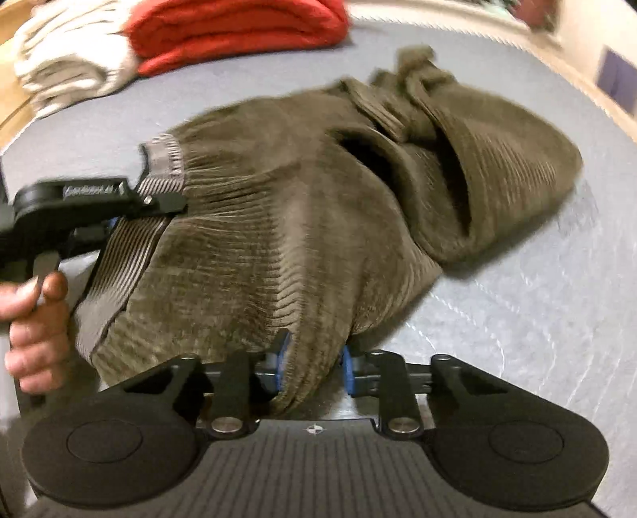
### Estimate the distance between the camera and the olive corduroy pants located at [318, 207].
174 mm.

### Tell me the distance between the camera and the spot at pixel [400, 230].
180 mm.

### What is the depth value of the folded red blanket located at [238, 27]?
531 mm.

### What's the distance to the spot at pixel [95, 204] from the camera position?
147 mm.

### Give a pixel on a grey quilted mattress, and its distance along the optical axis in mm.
[538, 303], 192 mm

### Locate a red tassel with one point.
The camera can't see the red tassel from here.

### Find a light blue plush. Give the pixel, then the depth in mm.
I can't find the light blue plush in this picture.

